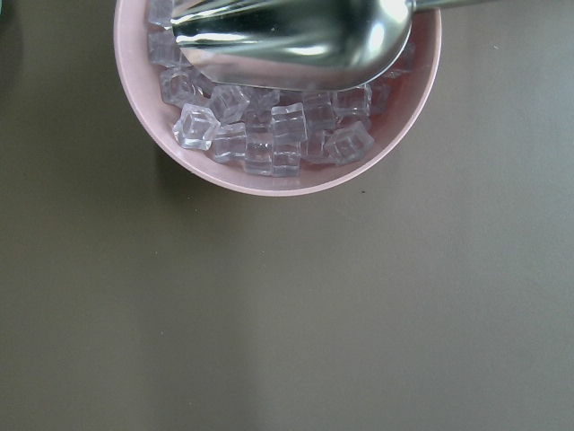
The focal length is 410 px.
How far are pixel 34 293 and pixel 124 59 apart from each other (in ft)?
0.727

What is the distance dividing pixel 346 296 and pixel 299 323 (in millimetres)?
47

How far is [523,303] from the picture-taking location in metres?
0.355

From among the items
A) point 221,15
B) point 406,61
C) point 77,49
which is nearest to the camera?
point 221,15

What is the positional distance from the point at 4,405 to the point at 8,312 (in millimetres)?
81

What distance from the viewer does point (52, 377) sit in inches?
13.96

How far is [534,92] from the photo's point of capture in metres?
0.351

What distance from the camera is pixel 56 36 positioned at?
1.139 feet

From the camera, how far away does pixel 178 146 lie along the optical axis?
275 millimetres

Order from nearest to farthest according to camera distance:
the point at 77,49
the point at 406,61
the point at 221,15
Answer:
the point at 221,15, the point at 406,61, the point at 77,49

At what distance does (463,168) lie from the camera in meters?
0.352

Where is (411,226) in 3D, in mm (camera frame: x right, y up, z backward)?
(105, -11, -353)

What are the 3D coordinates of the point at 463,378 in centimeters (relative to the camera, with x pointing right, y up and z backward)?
(15.1, -14.1, -35.6)

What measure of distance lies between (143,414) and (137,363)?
0.045m

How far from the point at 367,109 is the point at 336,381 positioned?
0.744ft

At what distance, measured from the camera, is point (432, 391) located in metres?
0.356

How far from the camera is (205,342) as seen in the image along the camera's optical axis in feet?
1.163

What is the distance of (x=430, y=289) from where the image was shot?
354 mm

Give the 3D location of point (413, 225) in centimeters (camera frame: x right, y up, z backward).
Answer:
(10.6, -1.0, -35.3)

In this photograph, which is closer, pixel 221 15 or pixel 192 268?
pixel 221 15

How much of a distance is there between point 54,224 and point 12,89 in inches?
4.67

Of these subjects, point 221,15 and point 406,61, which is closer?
point 221,15
